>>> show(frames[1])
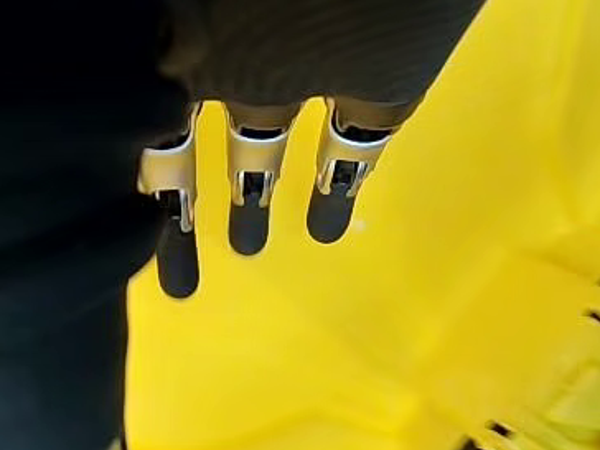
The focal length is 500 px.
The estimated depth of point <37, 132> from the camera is 5 cm.
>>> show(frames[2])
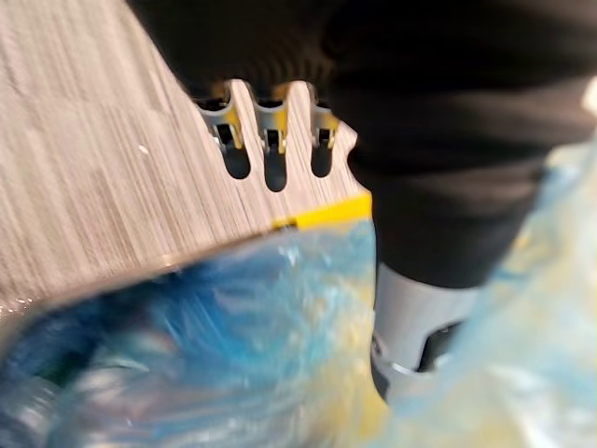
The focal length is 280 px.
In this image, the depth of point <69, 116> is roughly 51 cm.
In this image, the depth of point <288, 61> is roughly 6 cm.
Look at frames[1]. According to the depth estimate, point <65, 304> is 6 cm from the camera.
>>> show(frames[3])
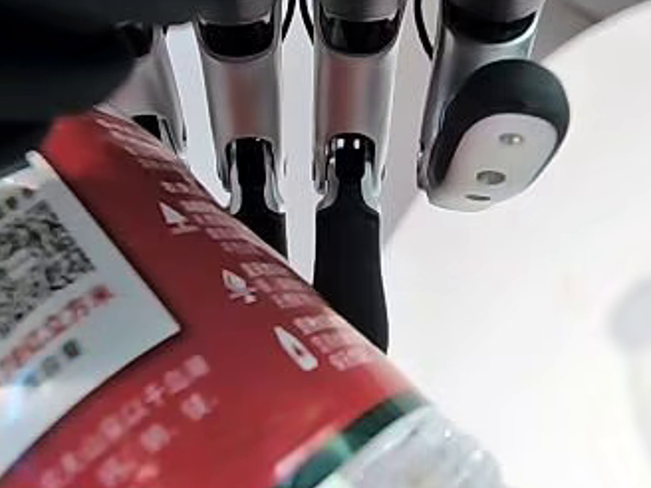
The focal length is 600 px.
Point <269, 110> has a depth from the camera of 13 cm.
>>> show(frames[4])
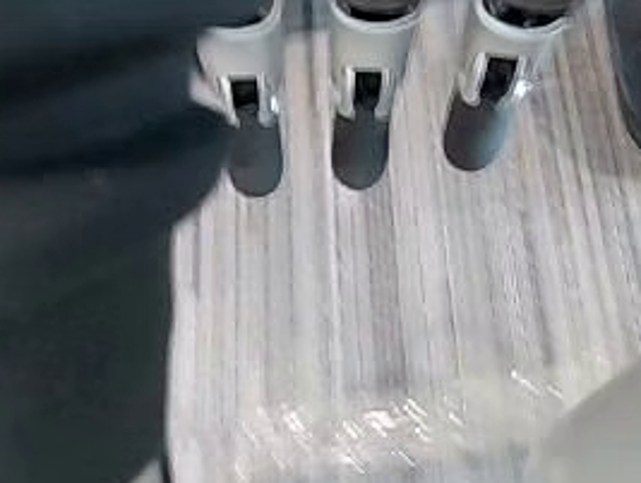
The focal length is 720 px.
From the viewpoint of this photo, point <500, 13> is 12 cm away.
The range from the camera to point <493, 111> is 15 cm.
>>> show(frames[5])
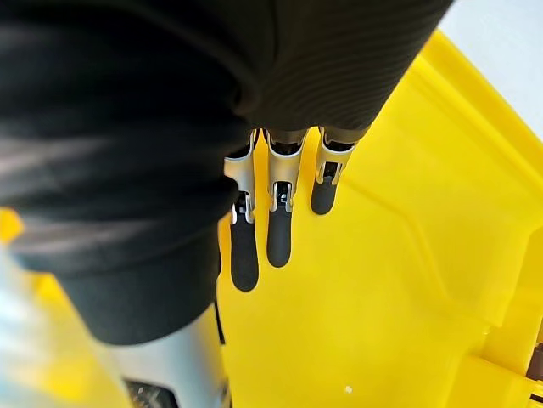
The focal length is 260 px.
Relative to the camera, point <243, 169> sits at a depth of 12 cm.
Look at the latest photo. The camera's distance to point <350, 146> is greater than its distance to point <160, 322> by 5 cm.
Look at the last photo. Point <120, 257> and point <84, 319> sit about 2 cm from each other.
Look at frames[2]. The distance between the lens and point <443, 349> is 9 cm.
